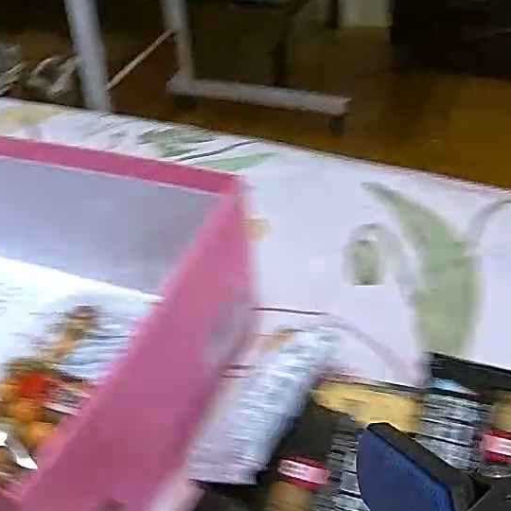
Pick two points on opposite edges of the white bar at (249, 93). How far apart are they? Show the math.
True size ≈ 37.8 cm
Endpoints: (167, 82), (348, 108)
Size in the image = √((348 - 167)² + (108 - 82)²) = 183 px
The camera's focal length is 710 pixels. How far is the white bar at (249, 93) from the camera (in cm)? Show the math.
Distance = focal length × true size / size in the image = 710 × 37.8 / 183 = 146.7 cm
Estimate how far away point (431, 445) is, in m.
0.312
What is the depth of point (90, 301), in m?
0.467
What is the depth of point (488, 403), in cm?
32.5
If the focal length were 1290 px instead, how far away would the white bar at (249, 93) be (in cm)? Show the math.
Distance = focal length × true size / size in the image = 1290 × 37.8 / 183 = 266.5 cm
